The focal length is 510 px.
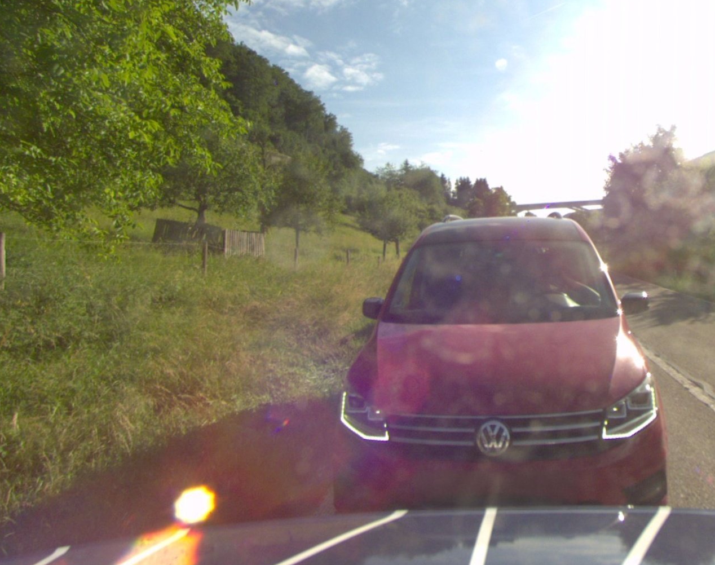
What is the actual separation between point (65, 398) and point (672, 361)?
22.2 feet

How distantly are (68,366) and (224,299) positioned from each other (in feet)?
10.6

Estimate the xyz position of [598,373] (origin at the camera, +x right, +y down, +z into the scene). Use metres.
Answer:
(1.27, 0.48, 2.49)

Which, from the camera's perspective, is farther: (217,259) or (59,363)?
(217,259)

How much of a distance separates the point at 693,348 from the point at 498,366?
592 cm

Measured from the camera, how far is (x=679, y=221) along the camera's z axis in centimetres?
2069

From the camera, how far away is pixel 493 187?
64436mm

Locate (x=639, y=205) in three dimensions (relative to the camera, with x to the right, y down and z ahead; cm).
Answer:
(1660, -448, 2691)

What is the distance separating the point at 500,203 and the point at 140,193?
5800 centimetres

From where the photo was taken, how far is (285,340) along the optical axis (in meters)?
8.78

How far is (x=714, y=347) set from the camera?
21.9ft

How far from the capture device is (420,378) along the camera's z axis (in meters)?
2.71

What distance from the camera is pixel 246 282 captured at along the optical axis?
36.0 feet

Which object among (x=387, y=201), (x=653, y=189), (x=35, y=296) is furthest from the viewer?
(x=387, y=201)

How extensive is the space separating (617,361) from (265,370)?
5008 millimetres

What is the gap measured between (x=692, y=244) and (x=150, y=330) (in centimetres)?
2366

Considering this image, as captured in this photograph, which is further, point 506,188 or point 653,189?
point 506,188

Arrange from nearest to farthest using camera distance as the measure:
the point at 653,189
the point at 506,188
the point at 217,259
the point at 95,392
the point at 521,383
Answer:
1. the point at 521,383
2. the point at 95,392
3. the point at 217,259
4. the point at 653,189
5. the point at 506,188

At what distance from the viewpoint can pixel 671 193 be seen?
20460 mm

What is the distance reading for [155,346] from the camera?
7362mm

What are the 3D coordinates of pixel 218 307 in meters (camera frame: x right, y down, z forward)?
(-2.06, 0.38, 9.32)

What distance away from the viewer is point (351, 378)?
2.99 m
